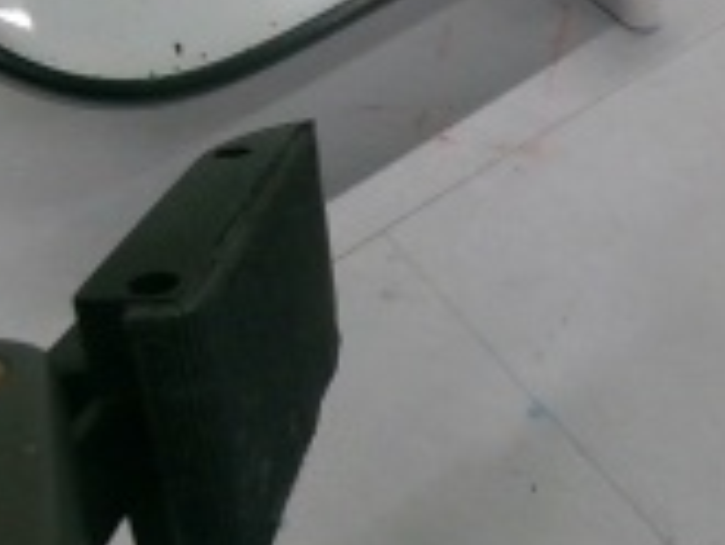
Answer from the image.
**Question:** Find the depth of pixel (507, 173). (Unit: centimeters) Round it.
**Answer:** That's 17cm.

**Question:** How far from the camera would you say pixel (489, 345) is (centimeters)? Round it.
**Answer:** Its depth is about 15cm.

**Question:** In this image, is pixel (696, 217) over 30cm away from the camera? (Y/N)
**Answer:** N

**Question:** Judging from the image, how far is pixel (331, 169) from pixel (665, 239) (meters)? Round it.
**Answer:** That's roughly 0.06m.

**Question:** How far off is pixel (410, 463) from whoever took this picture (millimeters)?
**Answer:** Depth: 145mm.

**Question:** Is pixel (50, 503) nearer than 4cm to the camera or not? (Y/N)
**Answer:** N

